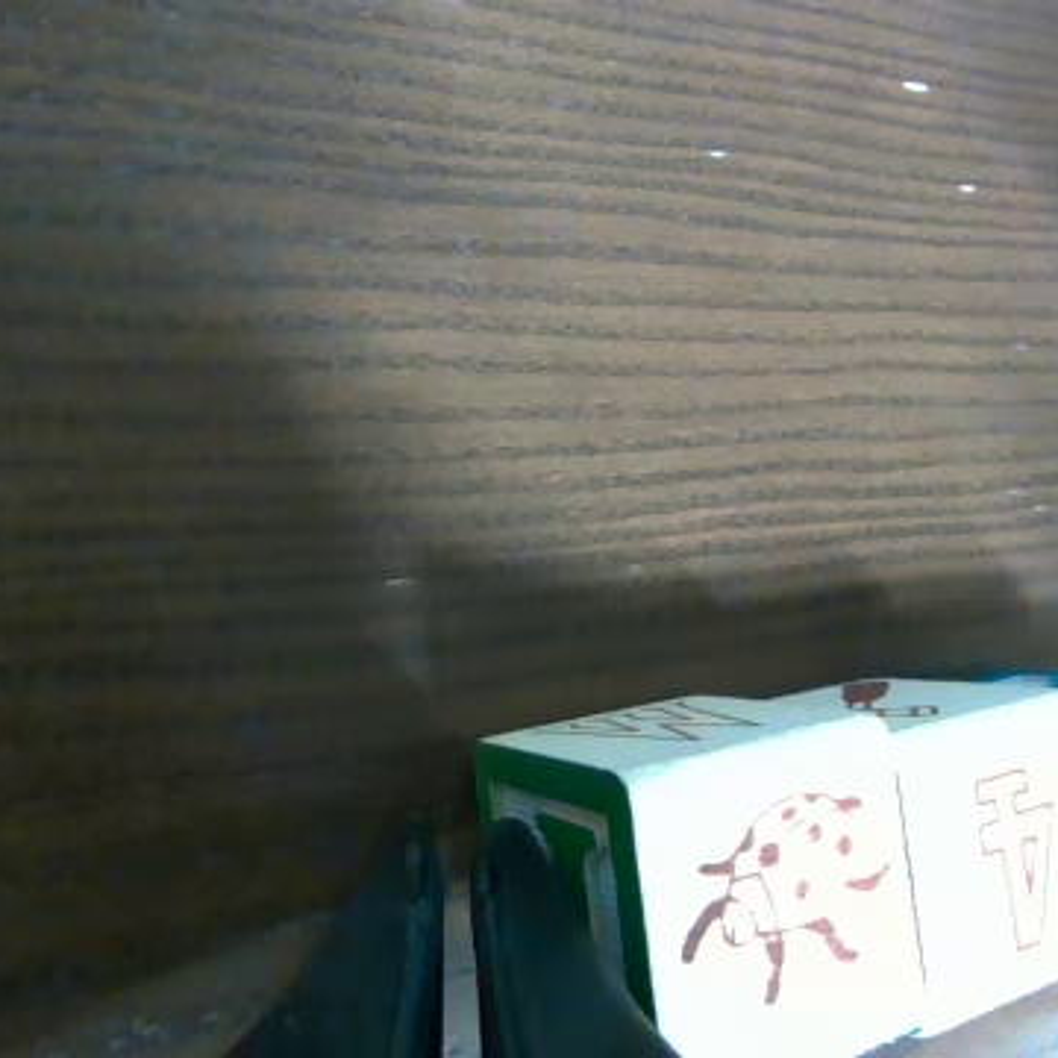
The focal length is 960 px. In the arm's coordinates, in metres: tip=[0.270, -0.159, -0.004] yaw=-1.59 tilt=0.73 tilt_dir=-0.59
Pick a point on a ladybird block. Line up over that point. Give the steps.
Ladybird block: pixel (762, 880)
Where the gripper would land: (432, 860)
Gap right in the picture ≈ 0.017 m
Gap up in the picture ≈ 0.002 m
Picture right, in the arm's axes = (cos(yaw), sin(yaw)) = (cos(-1.59), sin(-1.59)) = (-0.019, -1.000)
Picture up, in the arm's axes = (-sin(yaw), cos(yaw)) = (1.000, -0.019)
Move = gap right · picture right + gap up · picture up = 0.017 · (-0.019, -1.000) + 0.002 · (1.000, -0.019) = (0.002, -0.017) m
Goal = tip + move = (0.270, -0.159) + (0.002, -0.017) = (0.272, -0.176) m
Distance to move = √(0.002² + (-0.017)²) = 0.017 m
Lined up before moving (within 0.02 m)? 0.017 < 0.02, so yes
